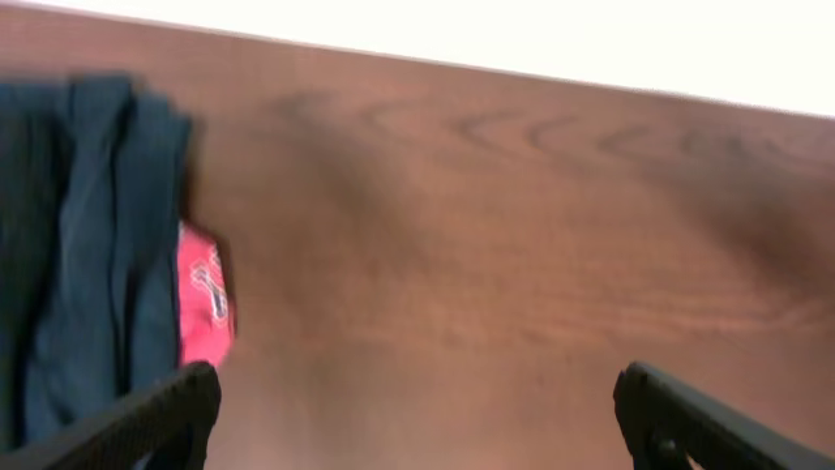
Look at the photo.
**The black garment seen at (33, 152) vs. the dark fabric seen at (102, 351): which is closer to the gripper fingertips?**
the dark fabric

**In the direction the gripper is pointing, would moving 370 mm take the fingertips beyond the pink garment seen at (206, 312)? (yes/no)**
yes

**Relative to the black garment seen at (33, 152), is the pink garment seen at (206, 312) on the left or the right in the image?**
right

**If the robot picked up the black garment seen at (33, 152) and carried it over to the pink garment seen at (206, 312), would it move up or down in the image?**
down

